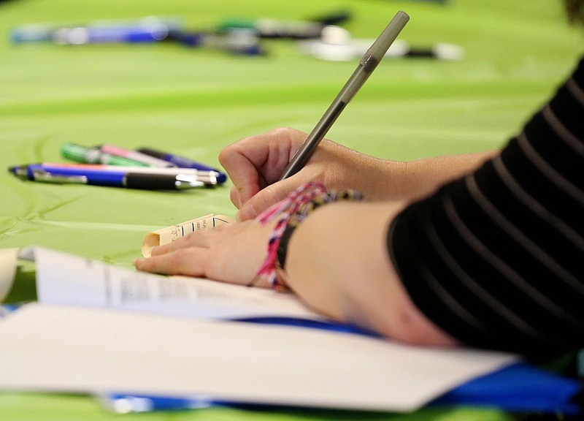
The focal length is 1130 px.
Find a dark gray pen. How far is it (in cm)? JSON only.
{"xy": [347, 92], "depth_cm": 75.3}
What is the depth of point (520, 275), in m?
0.56
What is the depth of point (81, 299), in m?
0.62
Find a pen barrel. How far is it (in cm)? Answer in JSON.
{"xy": [182, 162], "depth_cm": 89.3}
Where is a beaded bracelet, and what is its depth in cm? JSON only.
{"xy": [292, 221], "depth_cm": 63.8}
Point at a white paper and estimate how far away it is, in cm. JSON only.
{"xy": [151, 291], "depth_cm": 62.8}
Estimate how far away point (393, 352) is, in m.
0.58
